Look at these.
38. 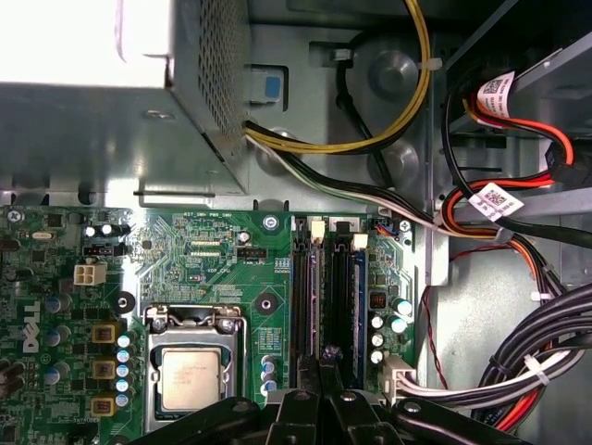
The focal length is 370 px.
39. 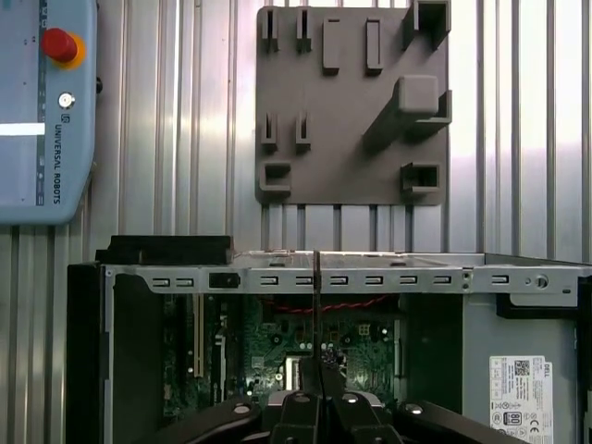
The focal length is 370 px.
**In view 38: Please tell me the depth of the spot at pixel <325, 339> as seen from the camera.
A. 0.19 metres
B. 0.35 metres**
A

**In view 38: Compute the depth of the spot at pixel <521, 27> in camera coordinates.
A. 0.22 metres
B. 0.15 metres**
B

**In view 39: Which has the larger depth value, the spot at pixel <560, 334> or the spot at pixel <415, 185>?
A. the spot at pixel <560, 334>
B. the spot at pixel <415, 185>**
B

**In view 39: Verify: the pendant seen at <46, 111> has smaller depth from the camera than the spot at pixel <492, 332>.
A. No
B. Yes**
A

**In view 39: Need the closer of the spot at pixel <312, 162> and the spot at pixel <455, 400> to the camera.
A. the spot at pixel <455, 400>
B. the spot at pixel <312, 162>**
A

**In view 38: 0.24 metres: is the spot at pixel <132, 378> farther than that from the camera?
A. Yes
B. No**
B

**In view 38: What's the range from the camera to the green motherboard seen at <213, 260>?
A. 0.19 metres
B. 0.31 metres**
A

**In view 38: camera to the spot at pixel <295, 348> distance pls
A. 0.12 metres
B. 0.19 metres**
B

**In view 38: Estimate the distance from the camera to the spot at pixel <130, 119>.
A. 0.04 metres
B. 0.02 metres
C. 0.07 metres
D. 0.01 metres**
C

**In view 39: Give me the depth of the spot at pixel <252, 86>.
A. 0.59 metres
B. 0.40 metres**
B

